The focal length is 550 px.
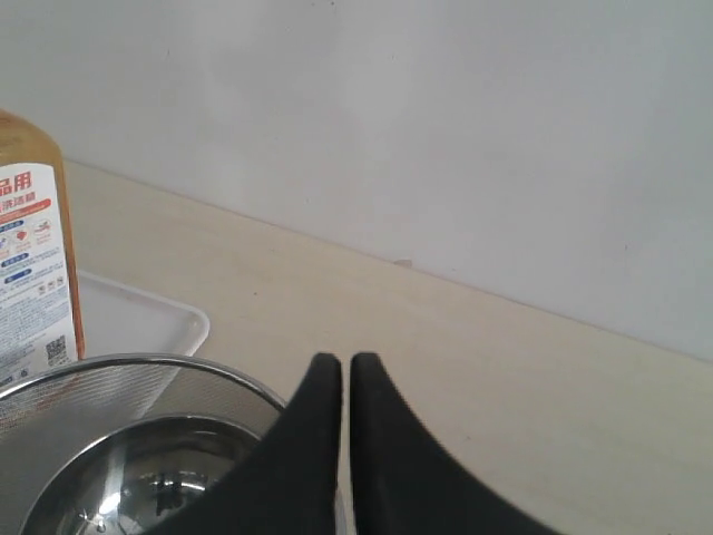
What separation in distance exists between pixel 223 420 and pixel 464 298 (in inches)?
14.32

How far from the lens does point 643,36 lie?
0.45 metres

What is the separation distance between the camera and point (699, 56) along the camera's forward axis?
1.464 feet

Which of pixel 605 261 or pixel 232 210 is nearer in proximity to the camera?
pixel 605 261

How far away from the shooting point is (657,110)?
477 millimetres

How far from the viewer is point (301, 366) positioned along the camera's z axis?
19.40 inches

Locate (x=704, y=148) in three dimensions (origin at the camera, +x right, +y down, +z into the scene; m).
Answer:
(0.302, -0.083, 0.480)

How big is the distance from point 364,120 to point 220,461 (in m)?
0.37

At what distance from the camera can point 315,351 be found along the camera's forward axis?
0.51 meters

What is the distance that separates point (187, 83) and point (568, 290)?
478 millimetres

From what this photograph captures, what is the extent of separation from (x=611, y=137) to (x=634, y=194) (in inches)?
2.42

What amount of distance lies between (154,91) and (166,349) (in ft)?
1.05

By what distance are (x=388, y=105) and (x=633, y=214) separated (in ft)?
0.85

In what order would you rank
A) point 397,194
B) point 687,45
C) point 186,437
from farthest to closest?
point 397,194 → point 687,45 → point 186,437

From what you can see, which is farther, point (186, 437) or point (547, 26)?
point (547, 26)

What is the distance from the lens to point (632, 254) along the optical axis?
1.809 ft

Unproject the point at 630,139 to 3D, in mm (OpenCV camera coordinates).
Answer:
(246, -94, 496)

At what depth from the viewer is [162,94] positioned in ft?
2.09

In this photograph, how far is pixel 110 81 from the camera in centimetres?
65.1

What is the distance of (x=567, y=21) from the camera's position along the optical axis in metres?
0.47

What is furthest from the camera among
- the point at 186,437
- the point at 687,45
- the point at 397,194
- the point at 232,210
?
the point at 232,210

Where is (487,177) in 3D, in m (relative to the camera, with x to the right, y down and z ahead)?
(0.134, -0.068, 0.560)

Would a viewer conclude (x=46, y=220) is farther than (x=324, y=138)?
No
